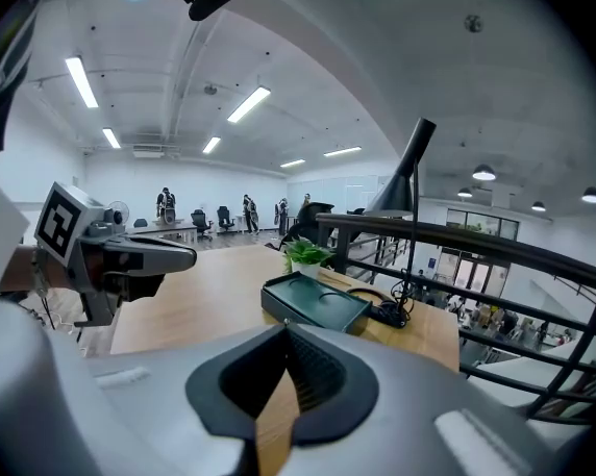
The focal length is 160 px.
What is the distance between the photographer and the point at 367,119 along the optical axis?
357.1cm

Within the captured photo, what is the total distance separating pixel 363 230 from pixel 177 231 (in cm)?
238.3

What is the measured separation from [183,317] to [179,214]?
577.8cm

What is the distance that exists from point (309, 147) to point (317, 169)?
88.8 cm

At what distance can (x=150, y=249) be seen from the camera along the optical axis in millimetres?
128

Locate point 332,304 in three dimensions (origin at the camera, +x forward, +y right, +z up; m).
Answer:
(0.344, 0.082, -0.153)

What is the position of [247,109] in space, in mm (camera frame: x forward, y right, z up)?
(2312, -855, 2299)

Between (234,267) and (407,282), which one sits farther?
(234,267)

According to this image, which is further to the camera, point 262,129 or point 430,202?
point 430,202

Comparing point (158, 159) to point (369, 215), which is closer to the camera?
point (369, 215)

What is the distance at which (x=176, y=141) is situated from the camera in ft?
12.754

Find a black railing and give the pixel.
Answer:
(474, 240)

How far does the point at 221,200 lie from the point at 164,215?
345.8 cm

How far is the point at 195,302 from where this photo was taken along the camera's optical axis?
39.4 centimetres

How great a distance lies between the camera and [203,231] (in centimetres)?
477.3

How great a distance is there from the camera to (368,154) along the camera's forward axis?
4.920 m

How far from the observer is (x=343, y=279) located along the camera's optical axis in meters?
0.635

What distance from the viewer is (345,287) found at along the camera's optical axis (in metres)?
0.565
